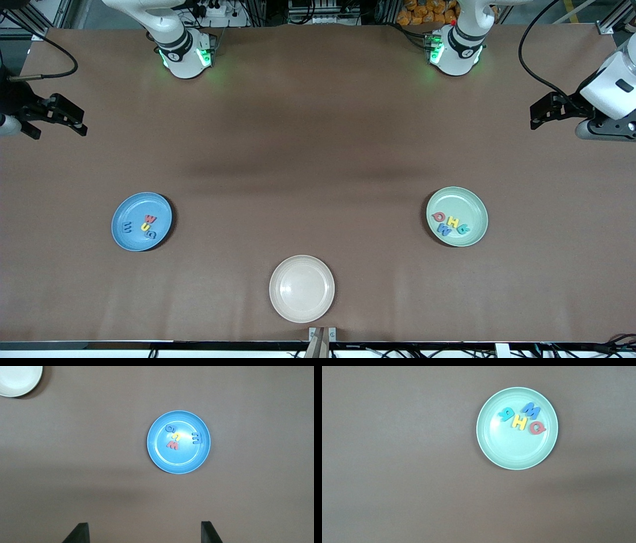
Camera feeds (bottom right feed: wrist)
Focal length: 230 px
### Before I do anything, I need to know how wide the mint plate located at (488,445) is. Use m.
0.200 m

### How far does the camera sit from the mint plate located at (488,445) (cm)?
58.1 cm

